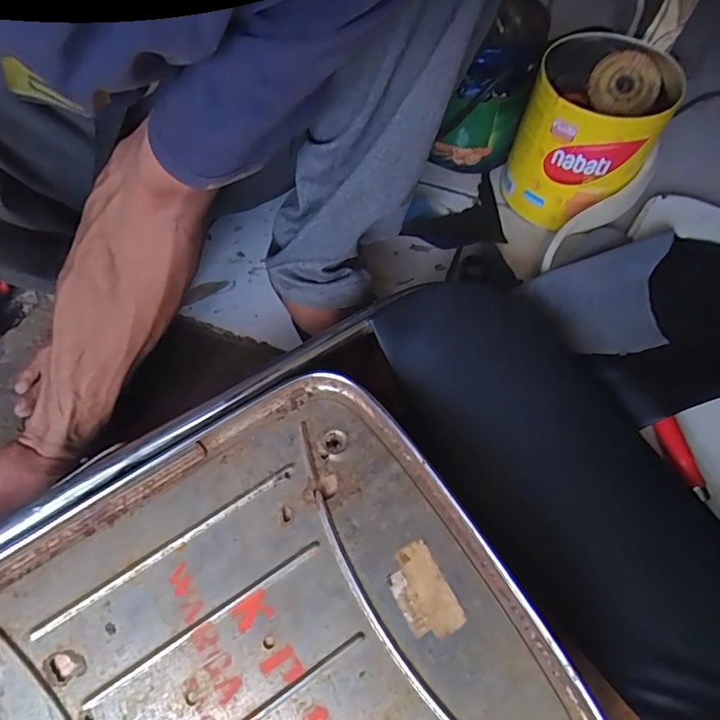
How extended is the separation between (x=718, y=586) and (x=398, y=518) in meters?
0.257

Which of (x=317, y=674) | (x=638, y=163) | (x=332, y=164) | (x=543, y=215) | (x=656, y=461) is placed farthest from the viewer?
(x=543, y=215)

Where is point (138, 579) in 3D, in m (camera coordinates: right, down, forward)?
(-0.162, 0.160, 0.379)

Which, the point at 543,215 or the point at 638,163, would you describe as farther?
the point at 543,215

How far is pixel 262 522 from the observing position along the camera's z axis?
39.5 centimetres

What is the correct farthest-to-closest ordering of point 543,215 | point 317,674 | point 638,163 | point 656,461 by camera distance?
point 543,215, point 638,163, point 656,461, point 317,674

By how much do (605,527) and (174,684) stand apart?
354mm

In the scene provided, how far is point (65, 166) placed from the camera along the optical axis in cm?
38.9

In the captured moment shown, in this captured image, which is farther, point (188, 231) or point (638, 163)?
point (638, 163)

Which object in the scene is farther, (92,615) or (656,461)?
(656,461)

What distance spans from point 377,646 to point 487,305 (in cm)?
34.5

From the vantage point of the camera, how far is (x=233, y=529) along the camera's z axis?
0.394 metres

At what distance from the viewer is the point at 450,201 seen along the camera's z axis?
0.637 meters

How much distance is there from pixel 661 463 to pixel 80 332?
1.664 ft

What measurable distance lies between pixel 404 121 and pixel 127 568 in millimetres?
373

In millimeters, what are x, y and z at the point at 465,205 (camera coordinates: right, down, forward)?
(130, -190, 637)

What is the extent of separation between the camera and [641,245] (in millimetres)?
571

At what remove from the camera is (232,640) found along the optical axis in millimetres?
364

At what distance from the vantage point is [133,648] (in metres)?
0.362

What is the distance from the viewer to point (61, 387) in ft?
1.346

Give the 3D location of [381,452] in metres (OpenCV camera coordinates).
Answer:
(0.017, 0.075, 0.418)

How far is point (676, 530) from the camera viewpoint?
43.0 centimetres

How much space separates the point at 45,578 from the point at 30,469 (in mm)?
88
